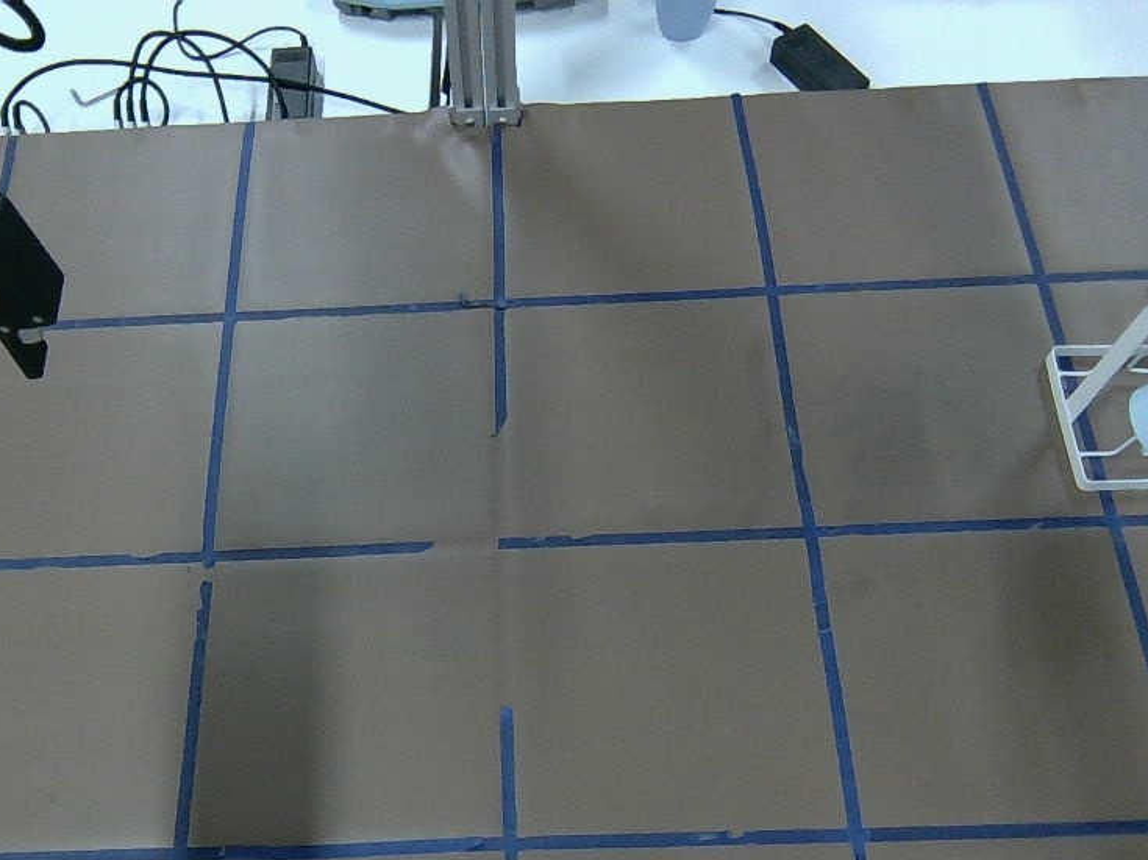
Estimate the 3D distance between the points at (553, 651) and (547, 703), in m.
0.04
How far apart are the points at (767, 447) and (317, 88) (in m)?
0.66
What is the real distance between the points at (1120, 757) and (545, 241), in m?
0.63
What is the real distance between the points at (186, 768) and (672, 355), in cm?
52.9
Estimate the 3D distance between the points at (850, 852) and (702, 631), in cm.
19.1
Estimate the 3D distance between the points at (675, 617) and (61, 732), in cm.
48.1
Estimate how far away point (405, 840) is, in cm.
78.9
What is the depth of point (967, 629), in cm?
83.5
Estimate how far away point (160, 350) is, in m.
0.98
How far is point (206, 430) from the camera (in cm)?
94.5
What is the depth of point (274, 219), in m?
1.04
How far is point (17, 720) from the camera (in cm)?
84.0
